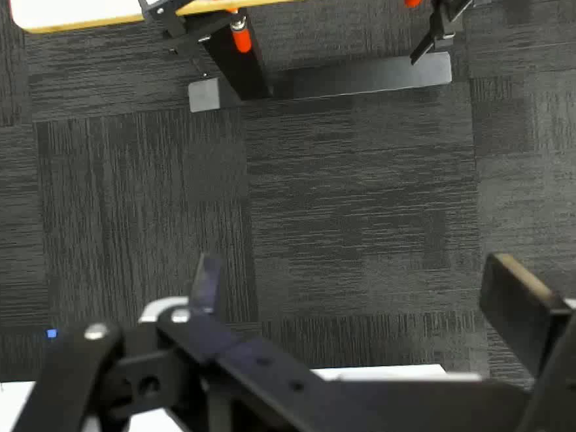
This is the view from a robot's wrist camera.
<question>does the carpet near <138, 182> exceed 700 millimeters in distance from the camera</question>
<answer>Yes</answer>
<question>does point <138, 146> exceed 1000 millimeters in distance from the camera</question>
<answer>Yes</answer>
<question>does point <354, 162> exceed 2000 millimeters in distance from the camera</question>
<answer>No</answer>
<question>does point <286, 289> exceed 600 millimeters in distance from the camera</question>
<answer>Yes</answer>
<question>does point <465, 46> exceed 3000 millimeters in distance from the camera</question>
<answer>No</answer>
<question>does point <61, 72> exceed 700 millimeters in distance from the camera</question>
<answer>Yes</answer>
